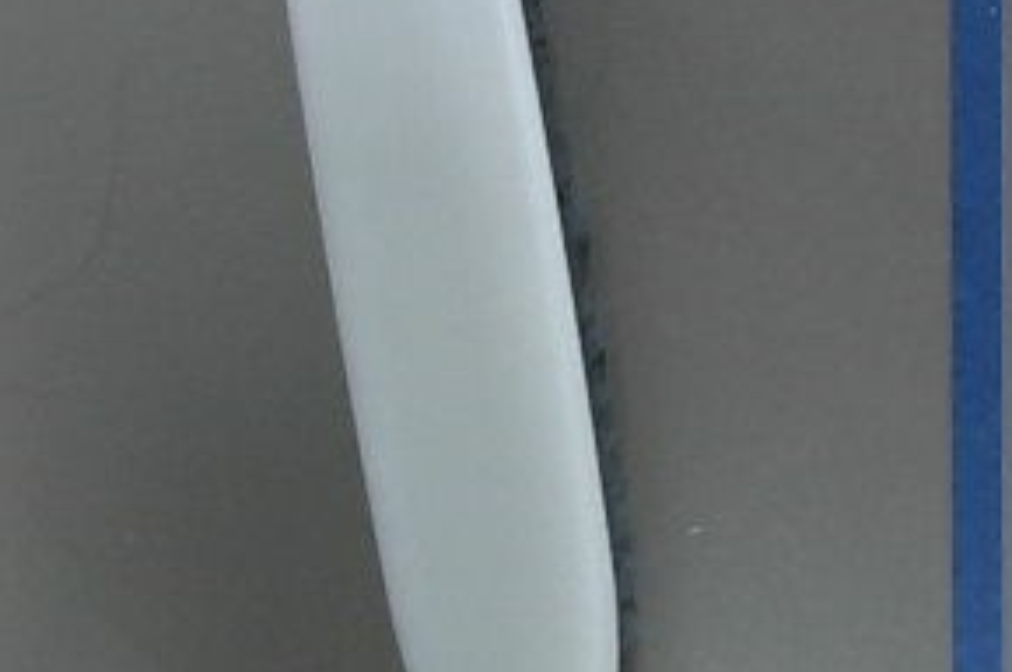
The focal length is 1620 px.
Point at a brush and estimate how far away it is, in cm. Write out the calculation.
Pixel: (414, 50)
Edge pixels: (372, 523), (603, 483)
Span in pixels = √((603 - 372)² + (523 - 483)²) = 234 px
Physical span ≈ 4.2 cm
Depth = focal length · physical span / span in pixels = 1620 · 4.2 / 234 = 29.1 cm
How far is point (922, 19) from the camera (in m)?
0.318
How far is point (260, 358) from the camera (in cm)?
32.3
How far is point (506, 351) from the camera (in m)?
0.288
